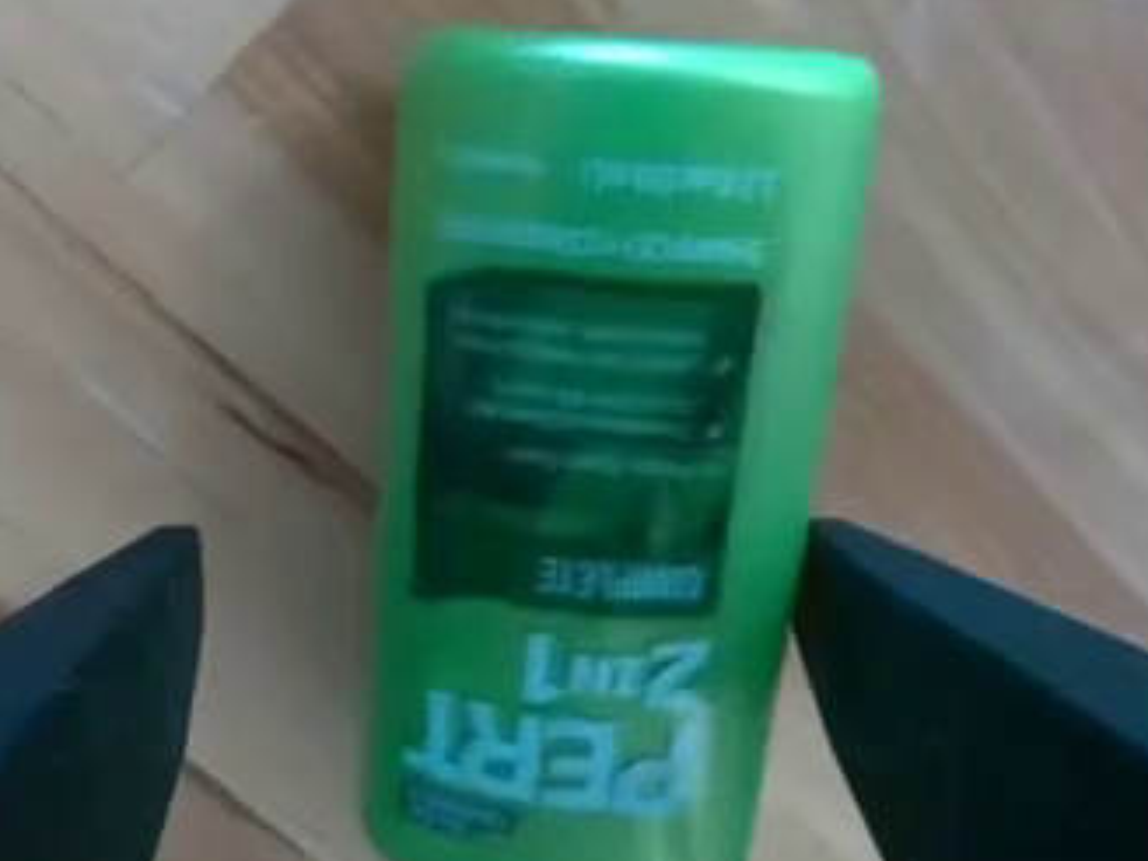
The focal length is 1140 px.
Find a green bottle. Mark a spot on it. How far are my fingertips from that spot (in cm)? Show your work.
Where the fingertips would meet: pixel (522, 561), depth ≈ 10.9 cm
Green bottle: pixel (635, 173), depth ≈ 8.5 cm
Forward = object depth - fingertip depth = 8.5 - 10.9 = -2.4 cm
Right of the fingertips ≈ 0.6 cm
Down from the fingertips ≈ -3.3 cm
Total distance = √(forward² + right² + down²) = √((-2.4)² + 0.6² + (-3.3)²) = 4.1 cm
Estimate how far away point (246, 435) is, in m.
0.12
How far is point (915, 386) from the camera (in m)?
0.12
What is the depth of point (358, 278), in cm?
11.3
